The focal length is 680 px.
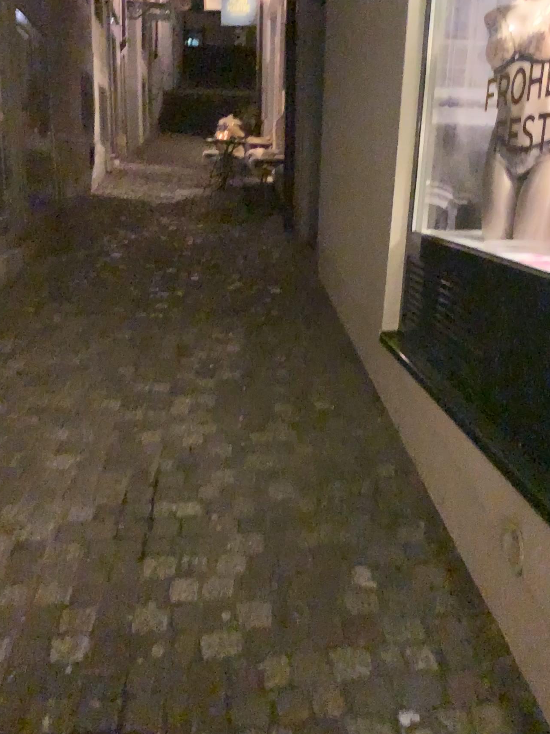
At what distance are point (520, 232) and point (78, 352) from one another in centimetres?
240

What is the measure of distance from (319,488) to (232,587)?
2.08 ft

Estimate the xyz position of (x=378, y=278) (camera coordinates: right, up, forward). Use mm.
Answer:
(485, 419, 3236)

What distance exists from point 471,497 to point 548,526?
40 cm

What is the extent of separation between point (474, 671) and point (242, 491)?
41.9 inches

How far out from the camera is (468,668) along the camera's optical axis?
68.0 inches

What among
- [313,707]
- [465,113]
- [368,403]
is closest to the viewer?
[313,707]

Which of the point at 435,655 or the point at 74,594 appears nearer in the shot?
the point at 435,655

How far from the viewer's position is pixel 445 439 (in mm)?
2201

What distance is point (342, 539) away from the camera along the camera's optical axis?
2241mm

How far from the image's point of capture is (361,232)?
11.5 ft

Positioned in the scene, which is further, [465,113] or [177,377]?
[177,377]

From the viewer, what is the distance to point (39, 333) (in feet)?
13.2

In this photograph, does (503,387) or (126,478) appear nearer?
(503,387)

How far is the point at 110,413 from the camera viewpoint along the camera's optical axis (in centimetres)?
312

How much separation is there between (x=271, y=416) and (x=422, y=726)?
1710 millimetres

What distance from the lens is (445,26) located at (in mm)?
2830

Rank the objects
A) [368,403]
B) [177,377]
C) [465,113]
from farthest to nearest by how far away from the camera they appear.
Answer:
[177,377] > [368,403] > [465,113]

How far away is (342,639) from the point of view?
183 cm

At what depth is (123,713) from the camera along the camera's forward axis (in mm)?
1611

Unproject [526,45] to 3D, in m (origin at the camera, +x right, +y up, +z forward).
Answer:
(0.82, 1.05, 2.24)

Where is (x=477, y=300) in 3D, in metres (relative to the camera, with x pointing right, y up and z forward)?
(0.64, 0.21, 2.16)

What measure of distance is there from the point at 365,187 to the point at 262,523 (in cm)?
187
